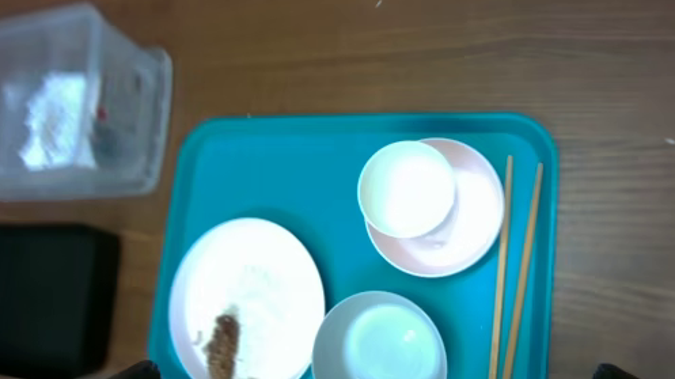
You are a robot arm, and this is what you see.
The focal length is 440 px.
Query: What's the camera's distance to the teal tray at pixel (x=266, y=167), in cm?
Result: It's about 49.6 cm away.
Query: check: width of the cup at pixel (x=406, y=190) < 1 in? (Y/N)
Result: N
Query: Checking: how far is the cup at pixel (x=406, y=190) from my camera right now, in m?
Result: The depth is 0.343 m.
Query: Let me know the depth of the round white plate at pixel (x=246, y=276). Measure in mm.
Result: Roughly 472 mm.
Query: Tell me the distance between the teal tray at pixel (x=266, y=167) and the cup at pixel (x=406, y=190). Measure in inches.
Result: That's roughly 8.5 in.
